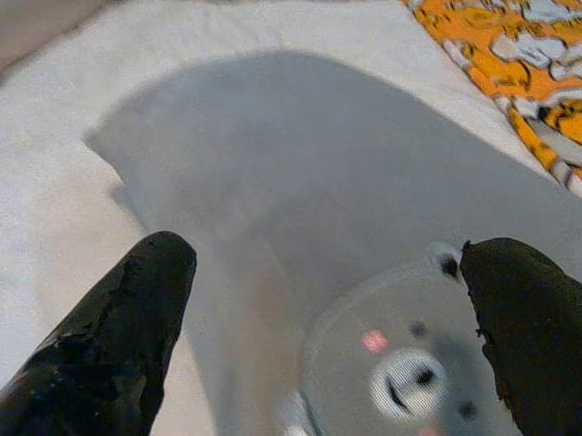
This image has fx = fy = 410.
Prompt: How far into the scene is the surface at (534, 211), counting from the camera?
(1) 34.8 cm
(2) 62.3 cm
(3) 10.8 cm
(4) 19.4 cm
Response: (4)

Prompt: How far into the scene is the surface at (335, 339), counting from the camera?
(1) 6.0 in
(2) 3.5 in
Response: (1)

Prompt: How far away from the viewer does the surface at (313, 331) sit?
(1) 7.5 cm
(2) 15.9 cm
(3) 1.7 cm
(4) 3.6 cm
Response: (2)

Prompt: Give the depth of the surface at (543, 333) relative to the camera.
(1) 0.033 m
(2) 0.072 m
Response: (2)

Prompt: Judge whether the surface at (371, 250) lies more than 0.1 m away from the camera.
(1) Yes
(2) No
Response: (1)

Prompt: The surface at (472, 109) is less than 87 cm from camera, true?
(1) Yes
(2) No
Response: (1)

